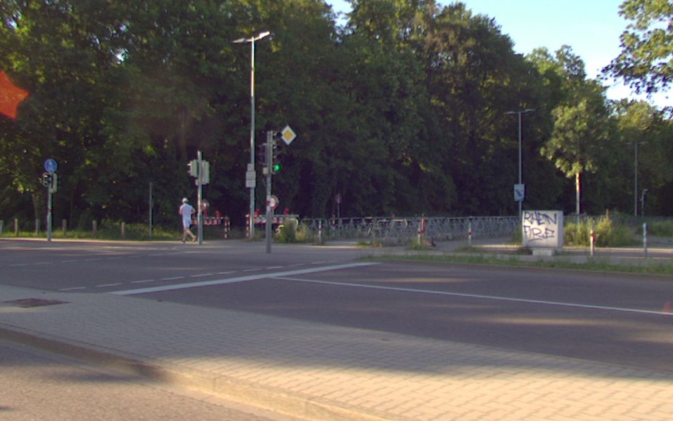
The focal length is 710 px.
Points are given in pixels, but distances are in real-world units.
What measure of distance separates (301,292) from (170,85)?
27.1 metres

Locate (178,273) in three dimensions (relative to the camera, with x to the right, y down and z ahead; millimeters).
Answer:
(-3573, 1379, 16103)

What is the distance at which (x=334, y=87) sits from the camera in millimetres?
50748

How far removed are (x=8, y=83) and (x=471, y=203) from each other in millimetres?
43432

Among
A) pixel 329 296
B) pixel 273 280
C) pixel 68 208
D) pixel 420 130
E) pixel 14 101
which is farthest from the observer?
pixel 420 130

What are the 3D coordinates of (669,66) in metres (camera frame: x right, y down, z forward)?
(27.84, -11.71, 59.47)

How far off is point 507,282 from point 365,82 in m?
34.5

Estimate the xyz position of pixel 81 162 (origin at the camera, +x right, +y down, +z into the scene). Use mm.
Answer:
(-13579, -2513, 37790)

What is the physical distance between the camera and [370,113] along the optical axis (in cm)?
4658

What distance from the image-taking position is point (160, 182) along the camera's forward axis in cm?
3958

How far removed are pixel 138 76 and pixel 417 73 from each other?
79.5 ft

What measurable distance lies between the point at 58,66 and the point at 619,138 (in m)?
25.2

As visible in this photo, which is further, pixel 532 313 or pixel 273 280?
pixel 273 280

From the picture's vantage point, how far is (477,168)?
231 ft

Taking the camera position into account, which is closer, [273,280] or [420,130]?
[273,280]

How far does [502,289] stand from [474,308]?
7.95 feet

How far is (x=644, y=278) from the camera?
1313 cm

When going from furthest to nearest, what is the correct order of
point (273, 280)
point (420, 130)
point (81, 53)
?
point (420, 130) → point (81, 53) → point (273, 280)

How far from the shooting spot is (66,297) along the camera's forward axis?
10814 millimetres

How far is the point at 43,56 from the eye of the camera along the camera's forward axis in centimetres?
3321

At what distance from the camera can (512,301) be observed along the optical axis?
1068 centimetres

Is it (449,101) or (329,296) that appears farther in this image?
(449,101)

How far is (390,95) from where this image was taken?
50.1 metres
